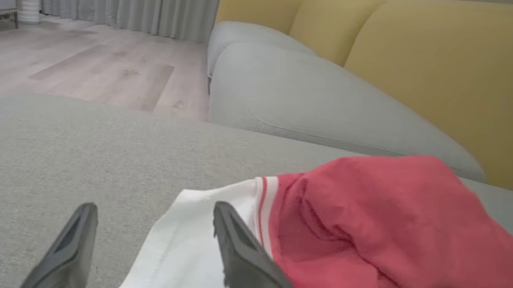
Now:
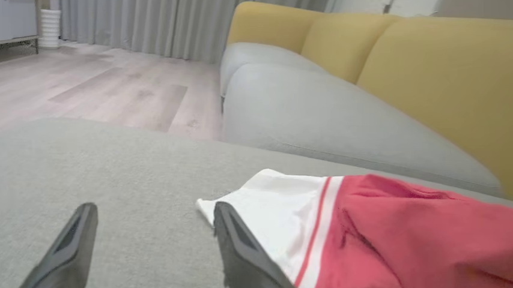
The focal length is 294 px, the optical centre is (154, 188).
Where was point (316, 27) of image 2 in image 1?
[305, 7]
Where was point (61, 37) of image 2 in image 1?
[42, 11]
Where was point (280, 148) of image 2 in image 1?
[265, 130]
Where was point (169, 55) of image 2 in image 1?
[156, 33]
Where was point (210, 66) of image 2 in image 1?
[198, 46]
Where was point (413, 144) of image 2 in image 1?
[399, 128]
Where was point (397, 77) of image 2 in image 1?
[384, 59]
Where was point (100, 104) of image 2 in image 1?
[82, 83]
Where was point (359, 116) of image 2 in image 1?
[346, 99]
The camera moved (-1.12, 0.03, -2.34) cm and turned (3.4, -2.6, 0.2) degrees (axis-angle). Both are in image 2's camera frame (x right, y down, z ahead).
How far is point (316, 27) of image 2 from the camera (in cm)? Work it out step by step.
Same point in image 1: (305, 7)
Lens distortion: too large to triangulate
Estimated depth ≈ 222.9 cm
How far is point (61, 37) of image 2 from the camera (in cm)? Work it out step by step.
Same point in image 1: (42, 11)
Lens distortion: small
Corrected for the turn = (42, 11) rotated by (-3.4, 2.6, -0.2) degrees = (60, 37)
Disparity in x = 60 - 61 = -1 px, too small to triangulate
Estimated depth ≈ 370.5 cm
